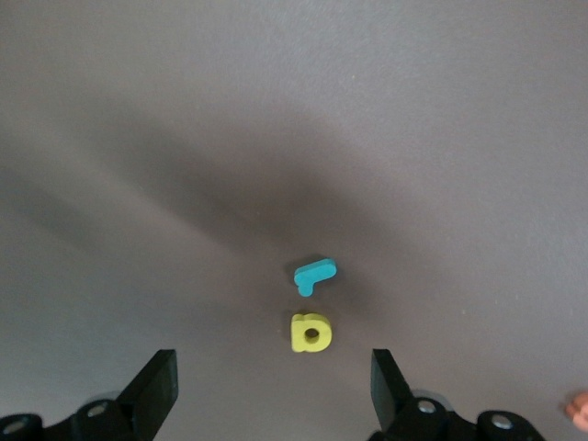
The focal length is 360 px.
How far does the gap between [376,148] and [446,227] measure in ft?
0.21

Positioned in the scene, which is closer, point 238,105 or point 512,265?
point 238,105

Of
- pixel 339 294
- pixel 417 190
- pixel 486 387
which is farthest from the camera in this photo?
pixel 486 387

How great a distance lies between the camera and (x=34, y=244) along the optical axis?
0.21 meters

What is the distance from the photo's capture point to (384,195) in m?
0.20

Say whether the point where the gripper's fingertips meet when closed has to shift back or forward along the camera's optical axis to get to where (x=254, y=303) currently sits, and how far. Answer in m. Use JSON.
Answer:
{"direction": "forward", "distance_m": 0.059}

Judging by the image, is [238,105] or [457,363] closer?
[238,105]

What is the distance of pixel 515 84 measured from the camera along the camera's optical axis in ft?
0.59

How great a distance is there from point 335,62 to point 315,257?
0.11 meters

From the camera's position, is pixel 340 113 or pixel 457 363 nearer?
pixel 340 113

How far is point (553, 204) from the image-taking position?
0.659 feet

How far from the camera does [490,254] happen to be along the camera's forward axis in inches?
8.32

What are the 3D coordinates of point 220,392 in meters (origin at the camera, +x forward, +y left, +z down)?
(0.247, 0.053, 0.117)

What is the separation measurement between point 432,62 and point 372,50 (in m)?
0.03

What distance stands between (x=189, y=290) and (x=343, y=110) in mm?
140

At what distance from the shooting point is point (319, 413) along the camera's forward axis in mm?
253

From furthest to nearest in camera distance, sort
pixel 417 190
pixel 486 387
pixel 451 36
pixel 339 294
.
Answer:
pixel 486 387 > pixel 339 294 > pixel 417 190 > pixel 451 36

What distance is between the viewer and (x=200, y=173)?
196 mm

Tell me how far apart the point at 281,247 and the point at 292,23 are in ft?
0.39

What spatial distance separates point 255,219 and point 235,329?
7.7 centimetres

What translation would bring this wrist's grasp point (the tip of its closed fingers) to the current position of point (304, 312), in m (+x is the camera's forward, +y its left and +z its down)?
(0.061, -0.015, -0.006)

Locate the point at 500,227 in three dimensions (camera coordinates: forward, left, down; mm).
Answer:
(206, -118, 2)

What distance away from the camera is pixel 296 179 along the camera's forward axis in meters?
0.20

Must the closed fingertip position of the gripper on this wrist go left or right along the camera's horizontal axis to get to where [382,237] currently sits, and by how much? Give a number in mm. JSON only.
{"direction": "right", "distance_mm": 60}

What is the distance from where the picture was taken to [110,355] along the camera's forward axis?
0.778ft

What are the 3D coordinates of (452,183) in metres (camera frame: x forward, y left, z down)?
(0.197, -0.087, -0.023)

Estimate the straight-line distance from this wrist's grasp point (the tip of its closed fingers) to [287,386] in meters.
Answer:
0.10
